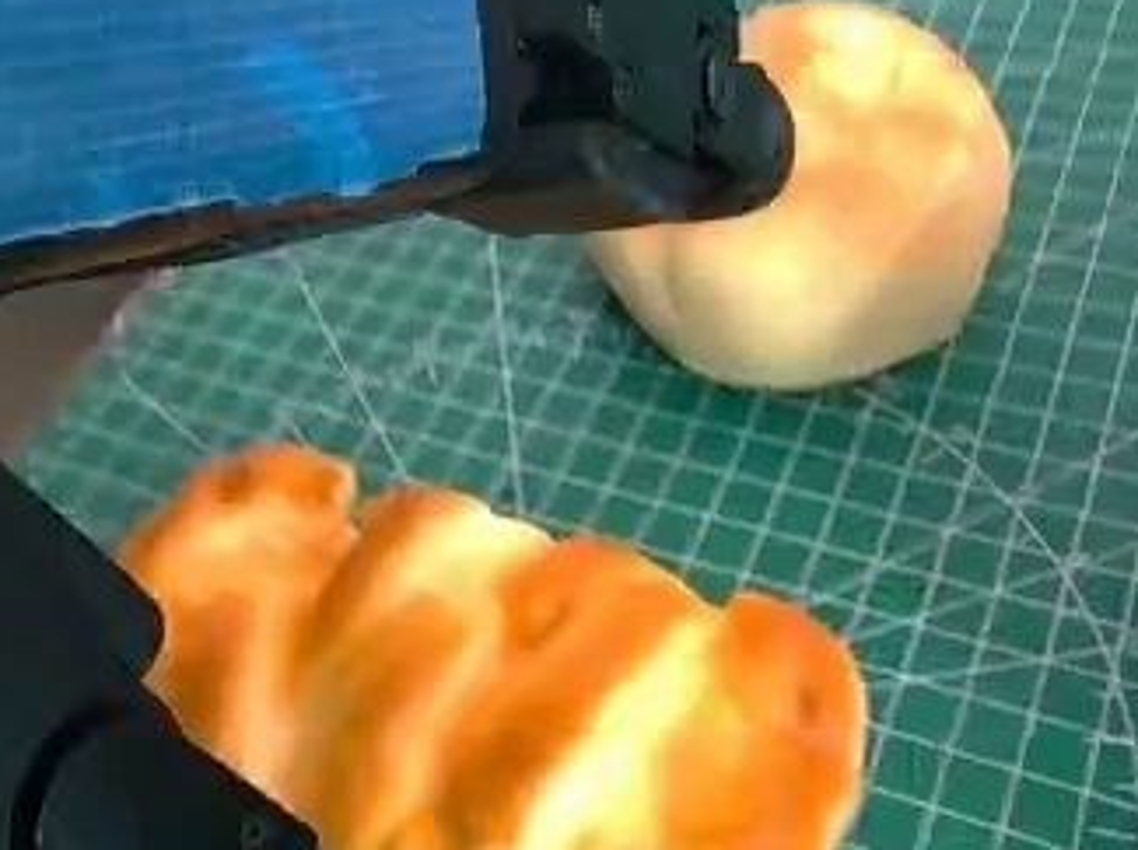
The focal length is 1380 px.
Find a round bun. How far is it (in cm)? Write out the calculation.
Pixel: (835, 281)
Edge pixels: (708, 376), (945, 43)
Apparent span = sqrt((945 - 708)^2 + (376 - 43)^2) = 409 px
Actual span ≈ 7.2 cm
Distance from the camera = focal length * actual span / apparent span = 1380 * 7.2 / 409 = 24.3 cm
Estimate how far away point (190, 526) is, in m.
0.20
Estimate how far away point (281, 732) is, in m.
0.18
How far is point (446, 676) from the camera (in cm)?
17.5
